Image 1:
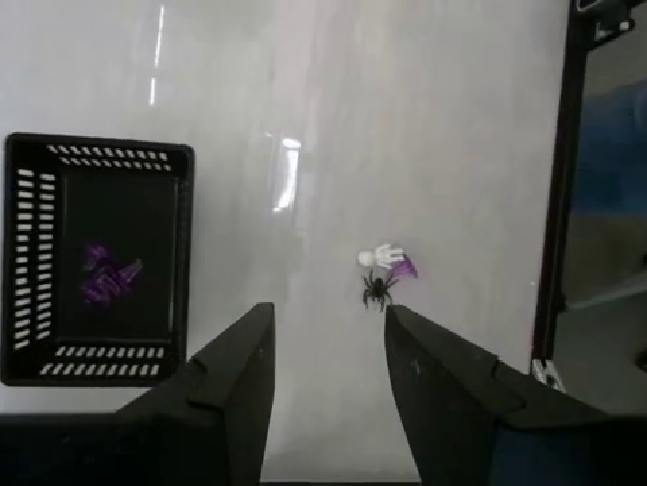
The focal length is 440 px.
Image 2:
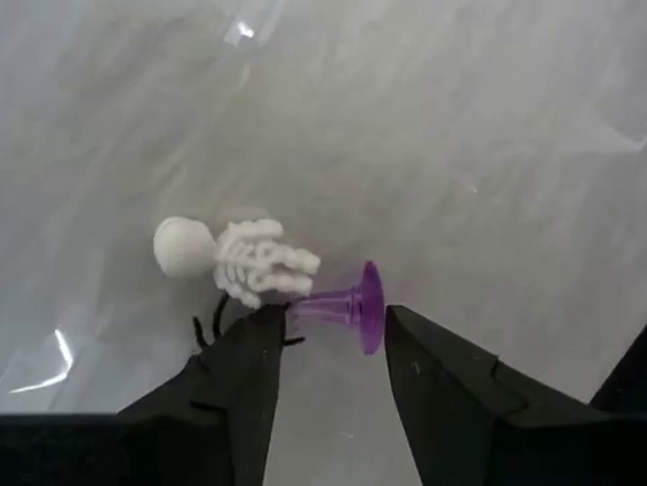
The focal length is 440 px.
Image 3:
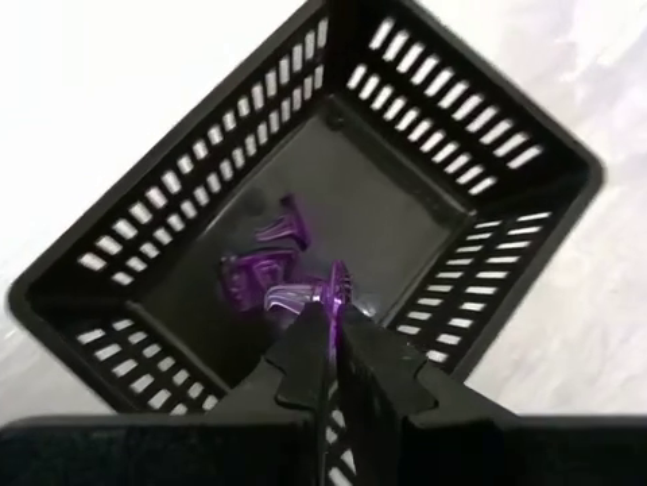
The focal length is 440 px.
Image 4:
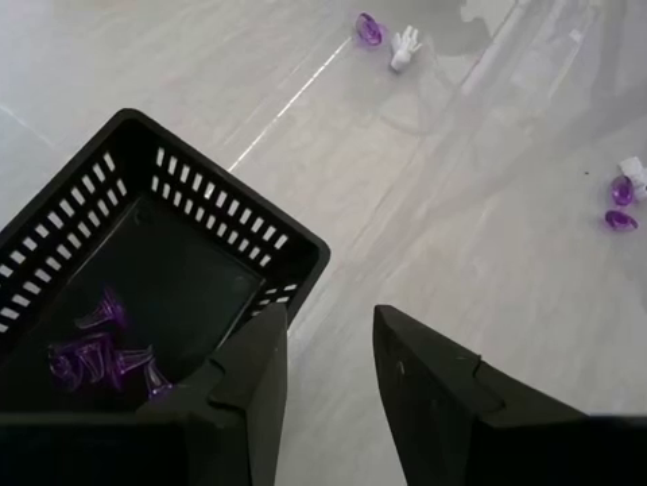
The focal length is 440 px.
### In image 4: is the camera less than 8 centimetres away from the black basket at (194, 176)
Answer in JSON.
{"answer": false}

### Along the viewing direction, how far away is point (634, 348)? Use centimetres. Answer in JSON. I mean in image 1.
{"answer_cm": 134.1}

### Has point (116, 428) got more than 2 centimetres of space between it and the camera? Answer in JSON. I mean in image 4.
{"answer": true}

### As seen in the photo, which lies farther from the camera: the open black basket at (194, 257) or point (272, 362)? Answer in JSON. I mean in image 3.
{"answer": "open black basket at (194, 257)"}

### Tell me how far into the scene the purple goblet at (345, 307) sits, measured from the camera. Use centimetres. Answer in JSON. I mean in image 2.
{"answer_cm": 10.6}

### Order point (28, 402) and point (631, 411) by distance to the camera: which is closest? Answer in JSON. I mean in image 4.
{"answer": "point (28, 402)"}

